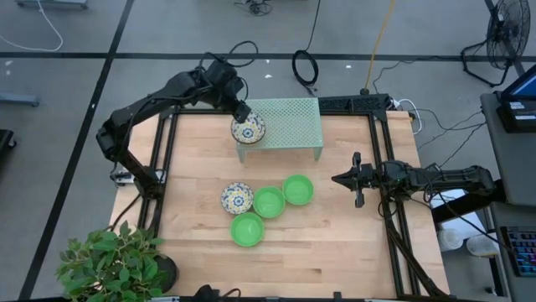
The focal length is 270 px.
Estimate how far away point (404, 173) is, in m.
0.78
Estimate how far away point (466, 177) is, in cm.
82.3
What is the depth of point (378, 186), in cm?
85.7
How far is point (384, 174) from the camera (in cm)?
82.2
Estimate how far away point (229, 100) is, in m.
0.81
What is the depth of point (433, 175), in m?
0.84
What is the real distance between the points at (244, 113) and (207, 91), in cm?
13.2
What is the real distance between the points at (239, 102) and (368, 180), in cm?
46.0
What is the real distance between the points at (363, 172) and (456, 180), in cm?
29.4
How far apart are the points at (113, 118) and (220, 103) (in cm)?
28.5
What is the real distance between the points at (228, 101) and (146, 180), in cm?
39.1
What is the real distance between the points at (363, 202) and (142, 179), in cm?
71.5
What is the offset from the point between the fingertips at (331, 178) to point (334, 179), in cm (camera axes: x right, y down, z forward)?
1.0, 0.5, -0.6
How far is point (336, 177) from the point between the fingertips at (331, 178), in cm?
1.7
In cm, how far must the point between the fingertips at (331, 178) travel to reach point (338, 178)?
2.5
